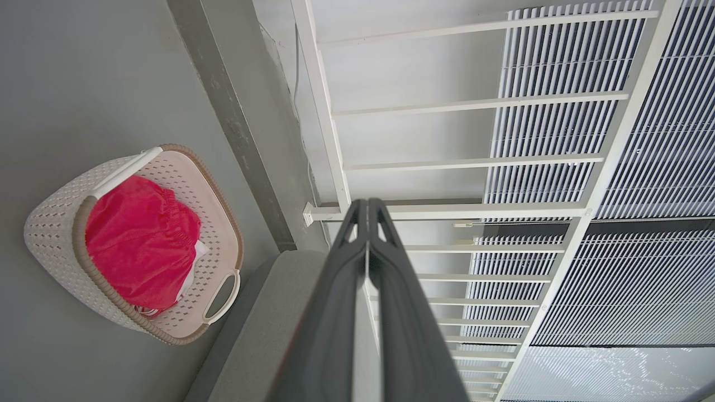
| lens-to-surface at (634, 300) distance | 44.4 inches |
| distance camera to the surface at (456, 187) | 43.7 inches |
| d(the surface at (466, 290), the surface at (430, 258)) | 8.9 inches |
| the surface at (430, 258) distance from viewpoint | 50.2 inches |
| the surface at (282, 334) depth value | 22.3 inches |
